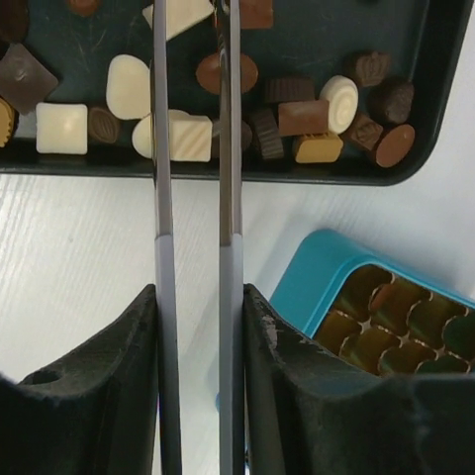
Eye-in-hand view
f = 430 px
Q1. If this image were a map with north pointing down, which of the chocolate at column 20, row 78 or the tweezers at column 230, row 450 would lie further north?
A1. The tweezers

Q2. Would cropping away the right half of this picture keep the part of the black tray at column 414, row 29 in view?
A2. No

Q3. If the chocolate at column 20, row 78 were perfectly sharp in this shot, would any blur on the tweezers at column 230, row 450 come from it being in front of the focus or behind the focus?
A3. In front of the focus

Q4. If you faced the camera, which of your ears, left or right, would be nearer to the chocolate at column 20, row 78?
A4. Right

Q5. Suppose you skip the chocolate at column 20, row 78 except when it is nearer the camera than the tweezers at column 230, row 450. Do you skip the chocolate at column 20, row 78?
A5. Yes

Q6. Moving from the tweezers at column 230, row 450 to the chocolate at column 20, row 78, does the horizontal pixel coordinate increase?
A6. No

